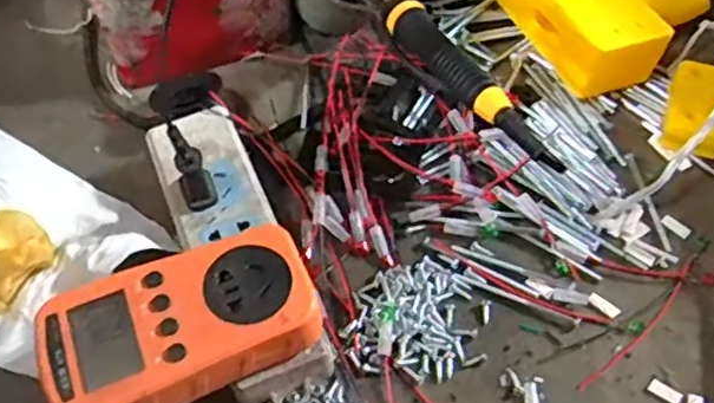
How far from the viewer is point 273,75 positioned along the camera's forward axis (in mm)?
517

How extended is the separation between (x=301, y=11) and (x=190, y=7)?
0.080 m

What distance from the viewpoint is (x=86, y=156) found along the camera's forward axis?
463 mm

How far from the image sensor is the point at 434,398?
14.51 inches

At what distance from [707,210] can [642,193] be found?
4.1 cm

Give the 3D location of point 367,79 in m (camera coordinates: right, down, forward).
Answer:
(0.007, -0.083, 0.492)

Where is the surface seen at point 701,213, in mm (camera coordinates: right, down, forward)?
(208, 8, 442)

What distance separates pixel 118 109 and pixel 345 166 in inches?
6.63

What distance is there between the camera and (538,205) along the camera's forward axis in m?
0.434

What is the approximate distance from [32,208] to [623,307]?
1.152 feet

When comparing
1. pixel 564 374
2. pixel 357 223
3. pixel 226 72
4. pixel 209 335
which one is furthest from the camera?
pixel 226 72

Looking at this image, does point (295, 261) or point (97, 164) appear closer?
point (295, 261)

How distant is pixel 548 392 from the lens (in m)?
0.373

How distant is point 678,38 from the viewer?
52.3 centimetres

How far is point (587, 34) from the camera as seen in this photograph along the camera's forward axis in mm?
461

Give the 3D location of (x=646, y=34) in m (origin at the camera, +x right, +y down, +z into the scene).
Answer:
(0.181, -0.104, 0.461)

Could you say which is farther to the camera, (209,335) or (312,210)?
(312,210)

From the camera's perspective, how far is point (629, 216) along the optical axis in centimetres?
43.3

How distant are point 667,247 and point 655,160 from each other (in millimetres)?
68

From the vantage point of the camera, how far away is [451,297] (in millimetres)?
405

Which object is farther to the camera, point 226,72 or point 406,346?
point 226,72

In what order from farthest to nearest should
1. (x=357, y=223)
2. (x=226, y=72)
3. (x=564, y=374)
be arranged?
(x=226, y=72)
(x=357, y=223)
(x=564, y=374)

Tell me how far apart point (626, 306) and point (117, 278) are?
0.272 metres
